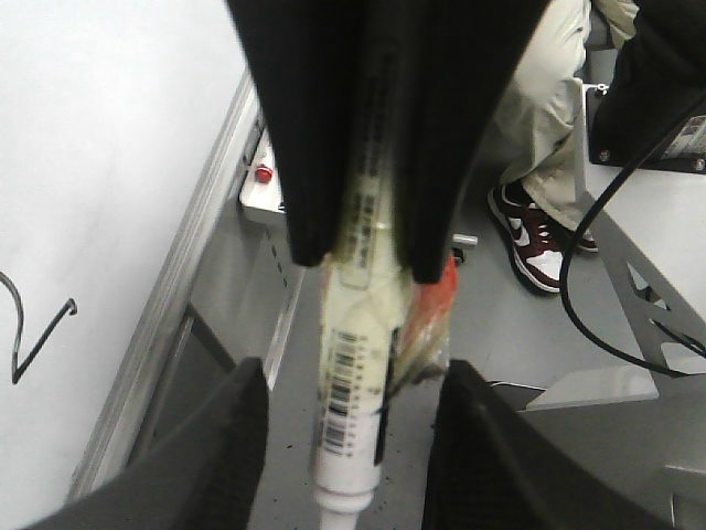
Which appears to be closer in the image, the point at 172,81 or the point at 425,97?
the point at 425,97

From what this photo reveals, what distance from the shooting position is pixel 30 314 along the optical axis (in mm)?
232

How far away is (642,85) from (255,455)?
0.378 m

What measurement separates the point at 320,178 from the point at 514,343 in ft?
3.919

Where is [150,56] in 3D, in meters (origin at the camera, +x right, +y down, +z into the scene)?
(-0.109, -0.100, 0.294)

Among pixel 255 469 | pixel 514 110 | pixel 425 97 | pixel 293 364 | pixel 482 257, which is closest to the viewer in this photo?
pixel 425 97

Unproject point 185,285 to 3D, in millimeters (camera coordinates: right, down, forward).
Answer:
(-89, 23, 290)

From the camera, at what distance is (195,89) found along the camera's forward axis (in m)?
0.319

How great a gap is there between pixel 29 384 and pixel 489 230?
3.967 feet

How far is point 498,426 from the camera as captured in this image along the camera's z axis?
0.086 metres

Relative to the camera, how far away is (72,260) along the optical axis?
250 mm

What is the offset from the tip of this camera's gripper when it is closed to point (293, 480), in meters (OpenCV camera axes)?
(-0.114, 0.421, 0.929)

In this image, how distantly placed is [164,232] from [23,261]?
0.072m

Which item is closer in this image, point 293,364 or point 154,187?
point 154,187

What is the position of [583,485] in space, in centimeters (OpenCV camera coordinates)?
(3.0, 3.1, 7.1)

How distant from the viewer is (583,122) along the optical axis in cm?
44.2

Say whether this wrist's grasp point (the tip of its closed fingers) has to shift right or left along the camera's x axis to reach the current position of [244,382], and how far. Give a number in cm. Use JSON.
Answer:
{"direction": "left", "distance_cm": 2.0}

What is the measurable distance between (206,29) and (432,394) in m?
0.929

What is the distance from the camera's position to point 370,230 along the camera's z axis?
0.308 ft

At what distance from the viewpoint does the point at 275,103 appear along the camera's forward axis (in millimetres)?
84

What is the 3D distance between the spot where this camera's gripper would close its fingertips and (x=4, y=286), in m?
0.181

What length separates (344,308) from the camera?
9.8 centimetres

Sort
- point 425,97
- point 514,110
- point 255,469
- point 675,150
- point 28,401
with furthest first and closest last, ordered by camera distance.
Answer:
point 514,110
point 675,150
point 28,401
point 255,469
point 425,97

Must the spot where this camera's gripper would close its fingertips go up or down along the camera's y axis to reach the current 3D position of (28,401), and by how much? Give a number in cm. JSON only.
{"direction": "down", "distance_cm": 3.3}

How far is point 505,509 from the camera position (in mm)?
73

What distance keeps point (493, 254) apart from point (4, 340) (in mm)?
1185

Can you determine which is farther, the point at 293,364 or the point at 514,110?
the point at 293,364
